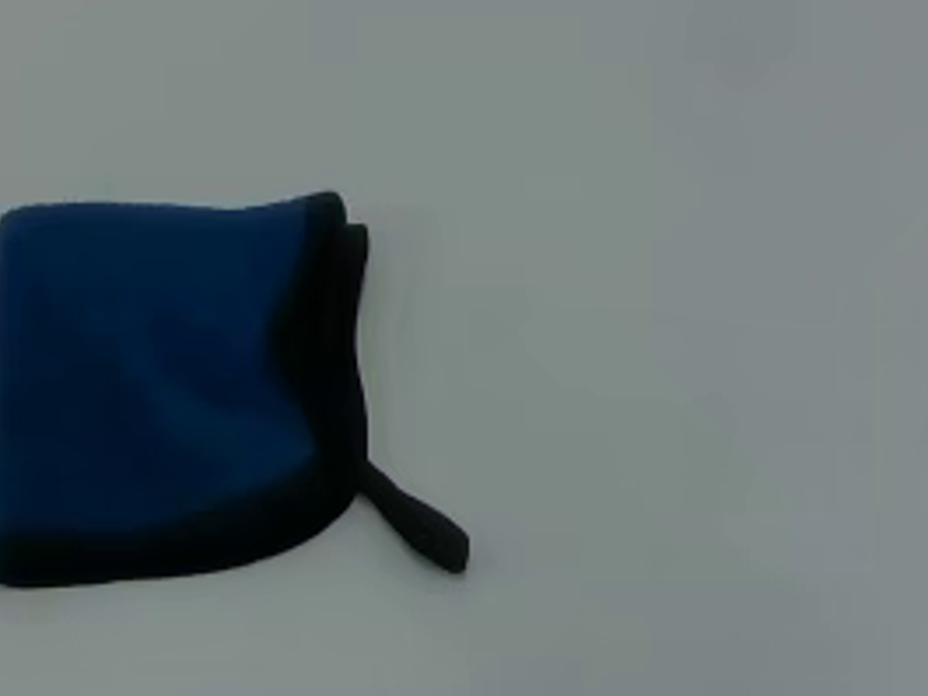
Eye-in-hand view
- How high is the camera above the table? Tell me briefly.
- The camera is 0.480 m above the table.
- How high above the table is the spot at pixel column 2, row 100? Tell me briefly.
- Measured up from the table, the spot at pixel column 2, row 100 is at 0.000 m.
